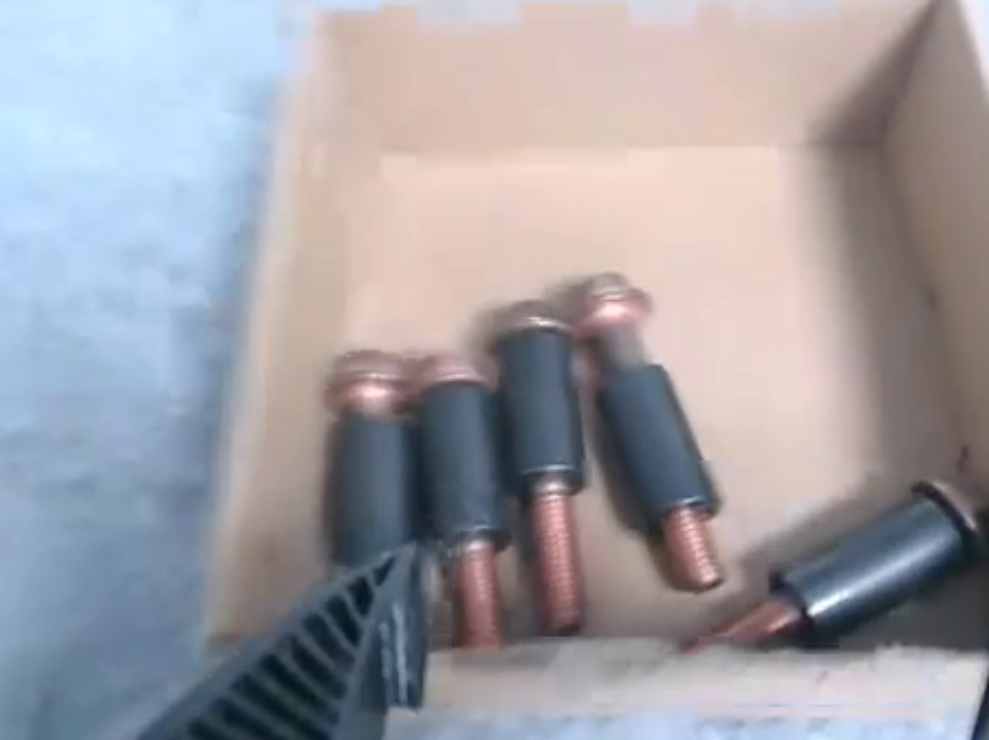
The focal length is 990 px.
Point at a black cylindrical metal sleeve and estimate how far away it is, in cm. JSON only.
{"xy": [646, 423], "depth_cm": 21.5}
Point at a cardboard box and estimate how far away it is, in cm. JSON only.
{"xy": [802, 168], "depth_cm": 27.0}
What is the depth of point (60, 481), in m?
0.239
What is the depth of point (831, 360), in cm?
24.0
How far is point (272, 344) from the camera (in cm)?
19.4
